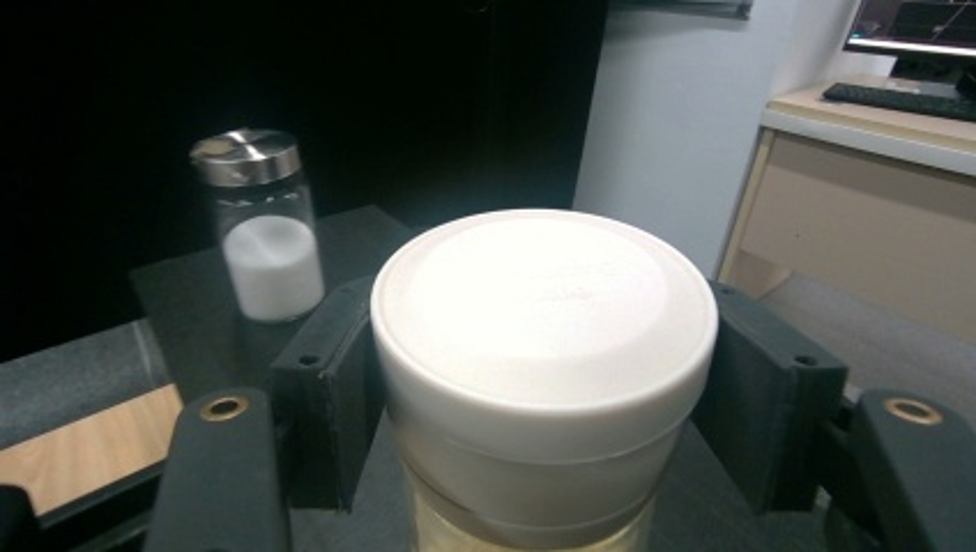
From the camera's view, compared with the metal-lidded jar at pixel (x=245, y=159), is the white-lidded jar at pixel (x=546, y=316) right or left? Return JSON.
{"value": "right"}
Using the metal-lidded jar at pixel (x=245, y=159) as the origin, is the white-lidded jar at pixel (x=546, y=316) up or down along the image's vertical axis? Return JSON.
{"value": "down"}
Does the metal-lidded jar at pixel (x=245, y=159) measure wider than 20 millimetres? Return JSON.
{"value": true}
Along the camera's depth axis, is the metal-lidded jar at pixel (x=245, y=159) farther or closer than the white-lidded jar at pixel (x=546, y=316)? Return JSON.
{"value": "farther"}
